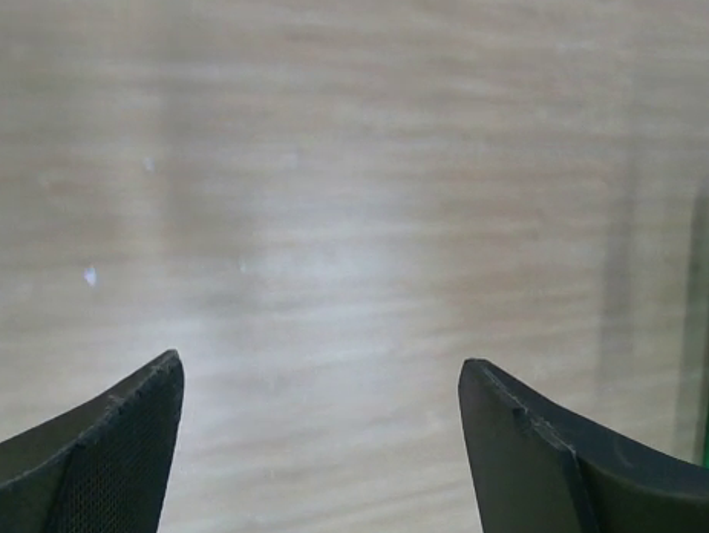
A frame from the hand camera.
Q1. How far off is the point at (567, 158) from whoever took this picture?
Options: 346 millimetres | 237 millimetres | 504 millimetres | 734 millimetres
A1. 346 millimetres

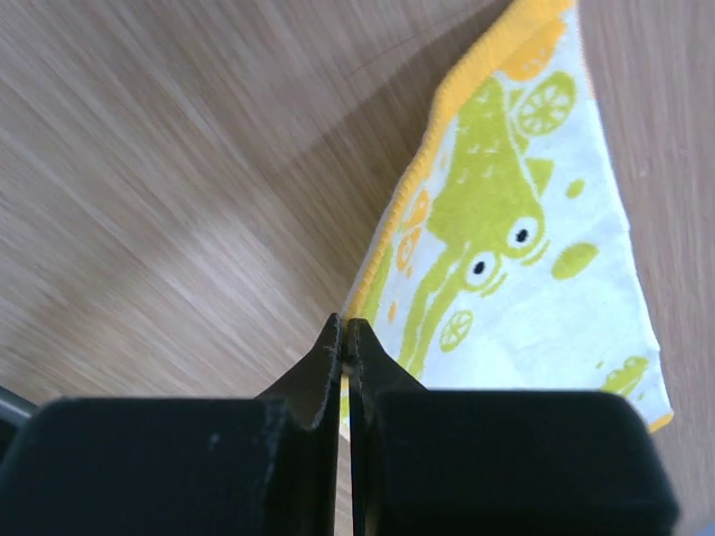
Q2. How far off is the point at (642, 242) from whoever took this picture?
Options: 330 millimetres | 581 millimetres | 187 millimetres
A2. 330 millimetres

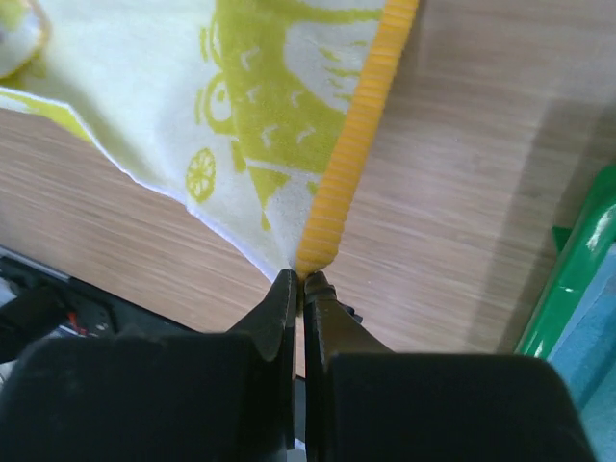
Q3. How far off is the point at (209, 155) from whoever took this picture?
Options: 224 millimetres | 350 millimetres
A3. 224 millimetres

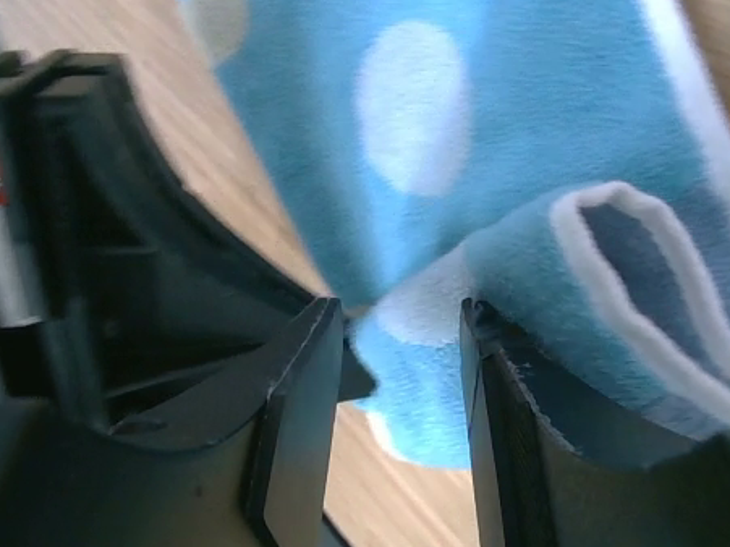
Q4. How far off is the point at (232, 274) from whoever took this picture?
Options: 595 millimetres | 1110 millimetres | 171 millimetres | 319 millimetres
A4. 171 millimetres

